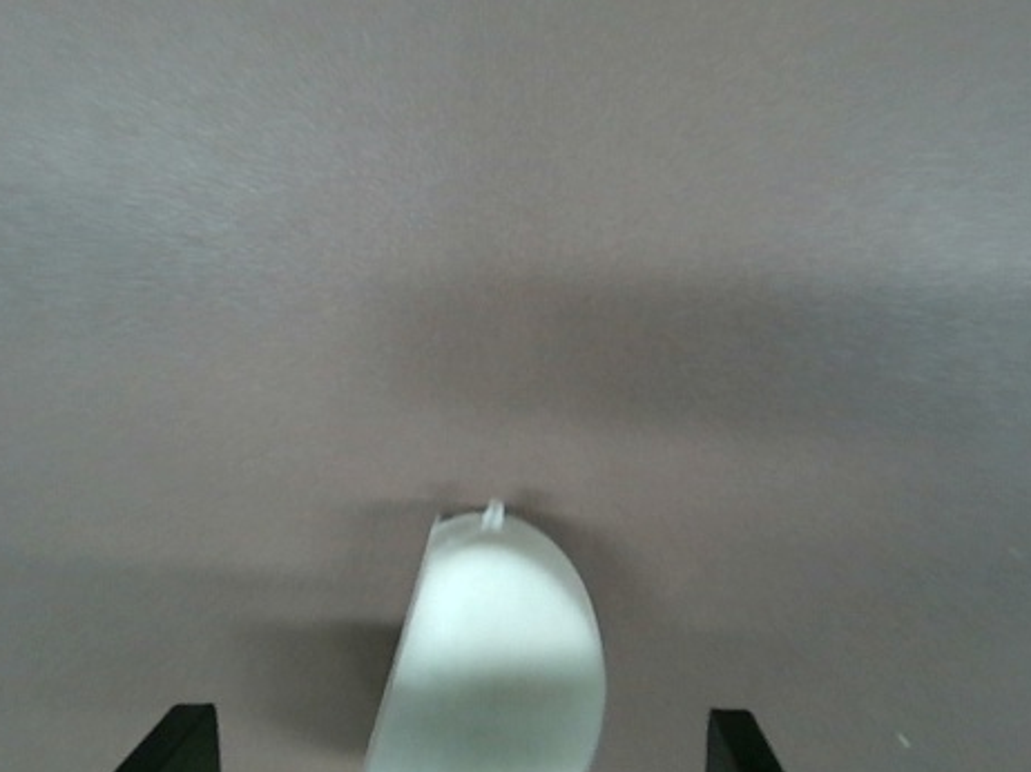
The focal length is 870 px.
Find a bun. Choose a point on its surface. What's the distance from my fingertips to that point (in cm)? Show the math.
Where the fingertips would meet: at (461, 762), depth: about 16.4 cm
Bun: at (480, 699), depth: about 16.6 cm
Ahead = object depth - fingertip depth = 16.6 - 16.4 = 0.2 cm
Right of the fingertips: about 0.4 cm
Down from the fingertips: about -1.2 cm
Total distance = sqrt(ahead^2 + right^2 + down^2) = sqrt(0.2^2 + 0.4^2 + (-1.2)^2) = 1.3 cm
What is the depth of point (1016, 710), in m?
0.201
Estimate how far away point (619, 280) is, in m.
0.180
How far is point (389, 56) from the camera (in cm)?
17.0
